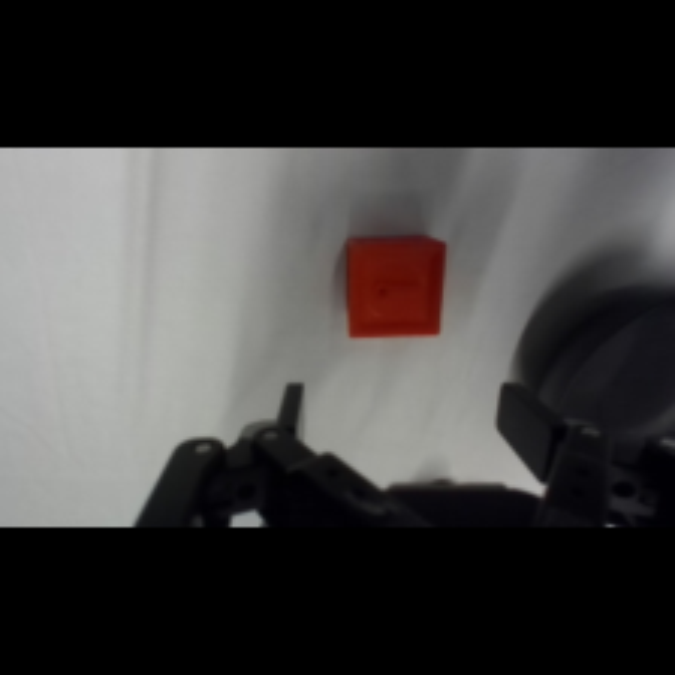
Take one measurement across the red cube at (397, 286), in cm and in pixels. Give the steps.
Real size ≈ 5.5 cm
Edge pixels: (348, 286), (441, 286)
Size in pixels = 441 - 348 = 93 px
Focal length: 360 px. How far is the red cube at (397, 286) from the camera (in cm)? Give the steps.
Depth = focal length · real size / size in pixels = 360 · 5.5 / 93 = 21.3 cm
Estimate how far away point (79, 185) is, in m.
0.24
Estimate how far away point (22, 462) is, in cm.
32.2
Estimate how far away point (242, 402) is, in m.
0.30
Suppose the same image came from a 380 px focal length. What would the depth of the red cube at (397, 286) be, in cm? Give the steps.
Depth = focal length · real size / size in pixels = 380 · 5.5 / 93 = 22.5 cm
